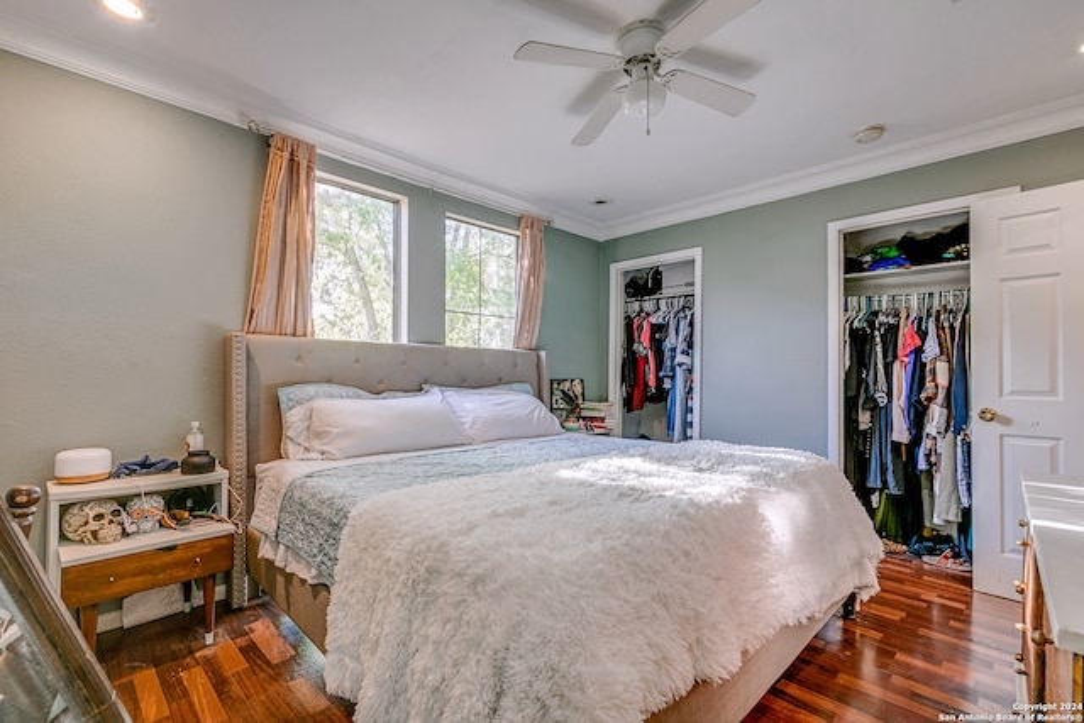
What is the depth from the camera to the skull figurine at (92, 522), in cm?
188.6
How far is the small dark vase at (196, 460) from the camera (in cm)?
212.5
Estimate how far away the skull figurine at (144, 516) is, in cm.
200.2
